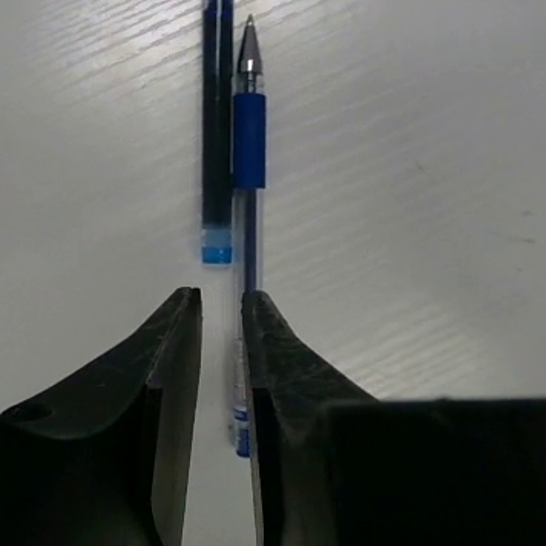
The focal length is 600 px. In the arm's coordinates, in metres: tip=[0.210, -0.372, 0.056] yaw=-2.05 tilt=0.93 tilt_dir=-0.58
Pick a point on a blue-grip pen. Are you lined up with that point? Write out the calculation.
Blue-grip pen: pixel (249, 166)
Going straight down, the gripper lands at: (207, 292)
Offset right in the image ≈ 0.013 m
Offset up in the image ≈ 0.038 m
Image right, in the arm's axes = (cos(yaw), sin(yaw)) = (cos(-2.05), sin(-2.05)) = (-0.461, -0.887)
Image up, in the arm's axes = (-sin(yaw), cos(yaw)) = (0.887, -0.461)
Move = offset right × image right + offset up × image up = 0.013 × (-0.461, -0.887) + 0.038 × (0.887, -0.461) = (0.028, -0.029) m
Goal = tip + move = (0.210, -0.372) + (0.028, -0.029) = (0.238, -0.401) m
Length of the move = √(0.028² + (-0.029)²) = 0.040 m
Lined up (within 0.02 m)? 0.040 ≥ 0.02, so no
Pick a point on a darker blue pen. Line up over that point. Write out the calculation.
Darker blue pen: pixel (218, 89)
Going straight down, the gripper lands at: (207, 292)
Offset right in the image ≈ 0.003 m
Offset up in the image ≈ 0.062 m
Image right, in the arm's axes = (cos(yaw), sin(yaw)) = (cos(-2.05), sin(-2.05)) = (-0.461, -0.887)
Image up, in the arm's axes = (-sin(yaw), cos(yaw)) = (0.887, -0.461)
Move = offset right × image right + offset up × image up = 0.003 × (-0.461, -0.887) + 0.062 × (0.887, -0.461) = (0.054, -0.031) m
Goal = tip + move = (0.210, -0.372) + (0.054, -0.031) = (0.264, -0.403) m
Length of the move = √(0.054² + (-0.031)²) = 0.062 m
Lined up already (within 0.02 m)? 0.062 ≥ 0.02, so no
